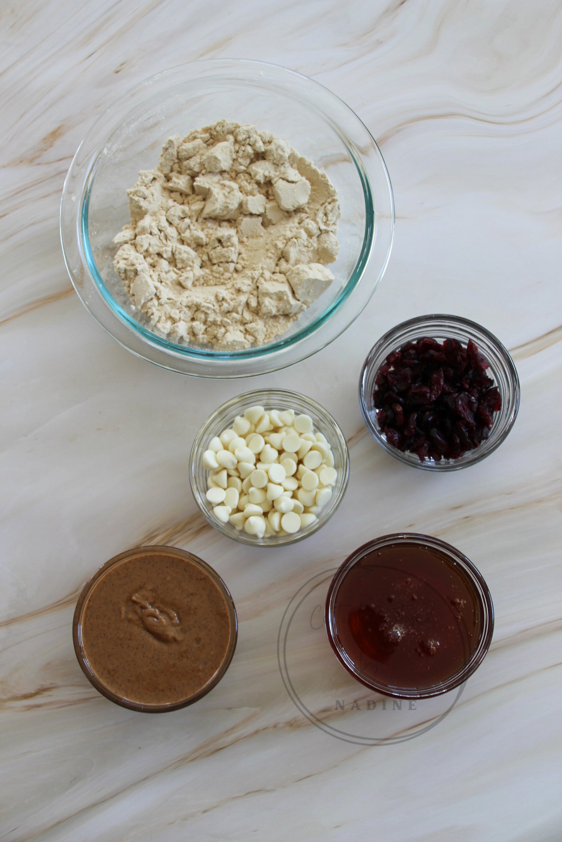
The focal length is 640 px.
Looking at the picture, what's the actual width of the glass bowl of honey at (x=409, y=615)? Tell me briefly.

3.8 inches wide.

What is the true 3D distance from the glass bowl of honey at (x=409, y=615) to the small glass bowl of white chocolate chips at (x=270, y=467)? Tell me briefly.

Best guess: 4.5 inches.

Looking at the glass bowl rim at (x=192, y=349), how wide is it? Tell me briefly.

7.7 inches

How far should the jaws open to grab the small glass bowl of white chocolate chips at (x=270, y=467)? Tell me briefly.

Approximately 3.6 inches.

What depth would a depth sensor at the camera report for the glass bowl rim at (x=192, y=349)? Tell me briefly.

It's 14.4 inches away.

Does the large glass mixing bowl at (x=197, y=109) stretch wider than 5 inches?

Yes.

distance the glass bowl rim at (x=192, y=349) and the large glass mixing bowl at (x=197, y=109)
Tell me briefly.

5.8 inches

